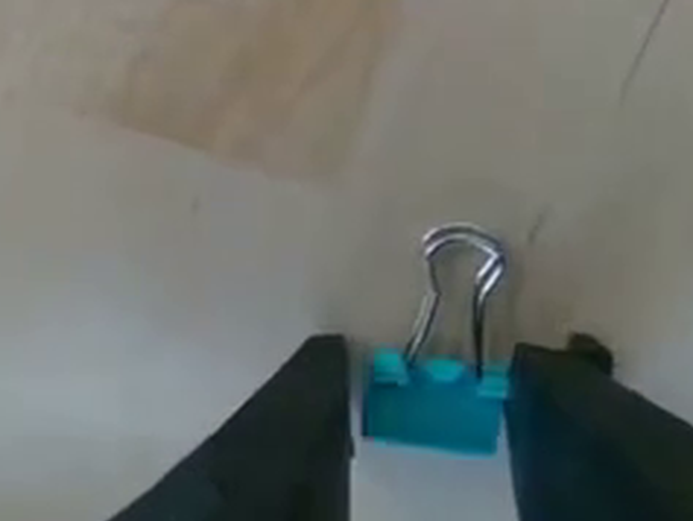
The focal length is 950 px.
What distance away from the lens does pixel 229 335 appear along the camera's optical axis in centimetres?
10.7

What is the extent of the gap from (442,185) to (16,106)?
44 millimetres

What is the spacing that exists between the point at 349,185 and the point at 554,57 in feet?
0.081

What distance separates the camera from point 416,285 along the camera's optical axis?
0.342 feet

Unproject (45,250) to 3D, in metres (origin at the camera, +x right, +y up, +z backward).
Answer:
(-0.032, 0.001, -0.102)

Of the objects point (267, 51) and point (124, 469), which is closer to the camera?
point (267, 51)

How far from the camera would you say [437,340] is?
0.107m

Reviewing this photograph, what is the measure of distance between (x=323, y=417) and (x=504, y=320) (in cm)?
3.0

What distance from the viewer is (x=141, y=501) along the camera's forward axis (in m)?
0.068

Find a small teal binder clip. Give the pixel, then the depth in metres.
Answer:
[434,399], 0.102 metres

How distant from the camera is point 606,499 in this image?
3.03 inches

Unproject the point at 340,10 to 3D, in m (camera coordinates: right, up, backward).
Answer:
(-0.001, 0.025, -0.092)

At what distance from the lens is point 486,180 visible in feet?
0.326

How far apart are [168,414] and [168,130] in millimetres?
34

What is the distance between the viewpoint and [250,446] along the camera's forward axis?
0.078m

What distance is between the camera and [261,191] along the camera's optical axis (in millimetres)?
100

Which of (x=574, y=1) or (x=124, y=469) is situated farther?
(x=124, y=469)
